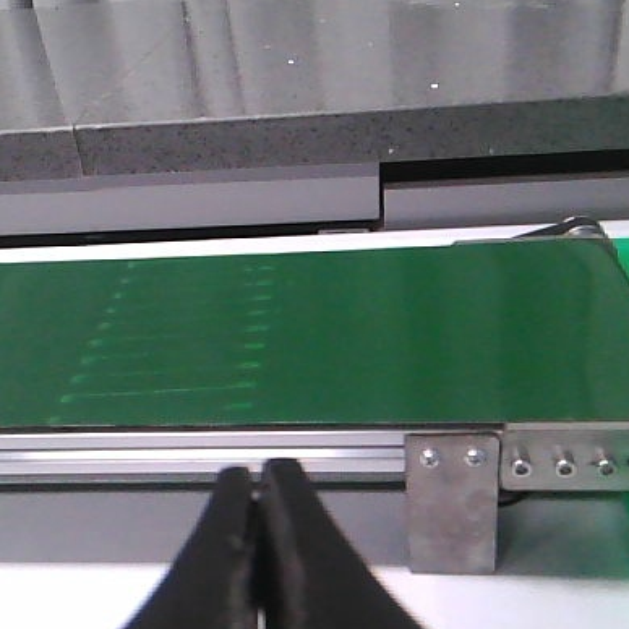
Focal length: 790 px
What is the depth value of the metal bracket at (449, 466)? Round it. About 29 cm from the camera.
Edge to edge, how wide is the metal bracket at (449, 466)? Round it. The metal bracket at (449, 466): about 3 cm.
